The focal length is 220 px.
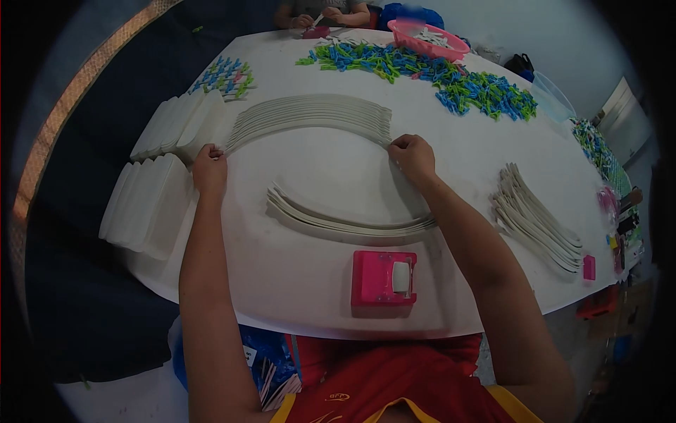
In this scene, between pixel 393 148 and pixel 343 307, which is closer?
pixel 343 307

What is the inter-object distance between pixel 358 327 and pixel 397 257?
14.6 cm

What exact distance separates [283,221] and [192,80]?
30.46 inches

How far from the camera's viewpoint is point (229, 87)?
0.559 m

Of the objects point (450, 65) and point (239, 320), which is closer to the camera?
point (239, 320)

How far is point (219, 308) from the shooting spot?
0.254 m

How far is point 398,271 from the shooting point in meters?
0.350

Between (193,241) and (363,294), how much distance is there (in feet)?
1.006

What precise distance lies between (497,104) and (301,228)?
2.620ft

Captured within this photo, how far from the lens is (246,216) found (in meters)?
0.422

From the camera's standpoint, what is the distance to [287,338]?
0.484 metres

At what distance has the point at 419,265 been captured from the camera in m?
0.383

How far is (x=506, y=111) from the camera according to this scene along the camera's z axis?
1.813ft

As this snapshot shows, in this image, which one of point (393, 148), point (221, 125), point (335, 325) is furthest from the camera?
point (221, 125)

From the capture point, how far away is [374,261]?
35.7 centimetres

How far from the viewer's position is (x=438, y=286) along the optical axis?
36.6 centimetres

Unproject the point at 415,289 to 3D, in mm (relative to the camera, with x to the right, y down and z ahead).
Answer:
(146, 141, 366)

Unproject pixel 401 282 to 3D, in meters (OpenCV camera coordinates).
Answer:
(0.110, 0.118, 0.345)

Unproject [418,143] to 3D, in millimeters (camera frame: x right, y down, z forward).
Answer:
(164, -141, 395)

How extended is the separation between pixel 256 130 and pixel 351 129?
0.234 meters

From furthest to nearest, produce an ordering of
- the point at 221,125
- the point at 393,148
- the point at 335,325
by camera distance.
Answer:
the point at 221,125 > the point at 393,148 > the point at 335,325

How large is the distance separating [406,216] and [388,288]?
155 mm

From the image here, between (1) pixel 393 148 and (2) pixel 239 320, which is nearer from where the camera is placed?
(2) pixel 239 320
